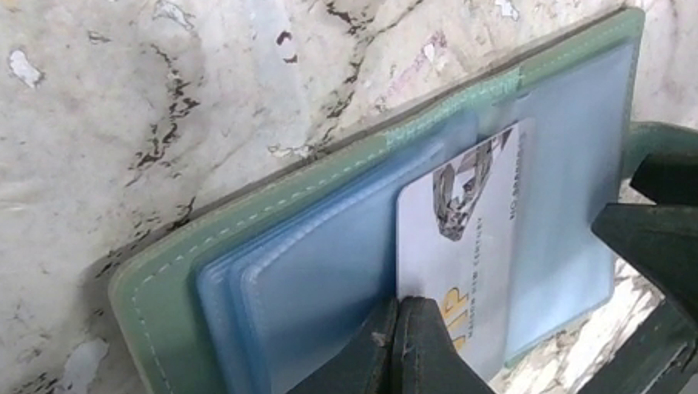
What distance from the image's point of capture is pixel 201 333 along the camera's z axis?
0.121 meters

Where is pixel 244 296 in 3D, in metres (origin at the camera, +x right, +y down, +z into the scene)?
(-0.018, 0.018, 0.122)

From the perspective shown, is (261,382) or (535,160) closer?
(261,382)

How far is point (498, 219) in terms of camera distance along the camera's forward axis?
16.9cm

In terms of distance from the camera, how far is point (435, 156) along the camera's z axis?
14.5 cm

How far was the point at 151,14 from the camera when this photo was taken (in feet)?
0.328

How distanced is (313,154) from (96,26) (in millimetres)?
46

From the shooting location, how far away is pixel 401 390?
0.300 feet

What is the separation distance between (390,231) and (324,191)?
21 mm

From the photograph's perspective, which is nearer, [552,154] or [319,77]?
[319,77]

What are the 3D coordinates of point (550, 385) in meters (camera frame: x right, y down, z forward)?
(0.082, 0.077, 0.261)

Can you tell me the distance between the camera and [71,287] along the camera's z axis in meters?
0.108

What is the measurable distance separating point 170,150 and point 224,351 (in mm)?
38

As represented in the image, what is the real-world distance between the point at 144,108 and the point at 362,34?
4.3 cm

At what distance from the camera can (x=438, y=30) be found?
0.138 meters

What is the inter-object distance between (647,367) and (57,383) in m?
0.316

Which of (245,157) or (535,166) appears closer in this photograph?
(245,157)

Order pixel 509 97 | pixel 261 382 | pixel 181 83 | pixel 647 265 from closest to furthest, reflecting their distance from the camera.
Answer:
pixel 181 83 < pixel 261 382 < pixel 509 97 < pixel 647 265

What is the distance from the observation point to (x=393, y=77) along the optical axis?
0.135 meters

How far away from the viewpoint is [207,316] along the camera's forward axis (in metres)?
0.119

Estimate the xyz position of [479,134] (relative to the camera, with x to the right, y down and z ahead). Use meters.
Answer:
(0.031, -0.015, 0.154)

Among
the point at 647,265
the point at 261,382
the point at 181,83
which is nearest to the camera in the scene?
the point at 181,83
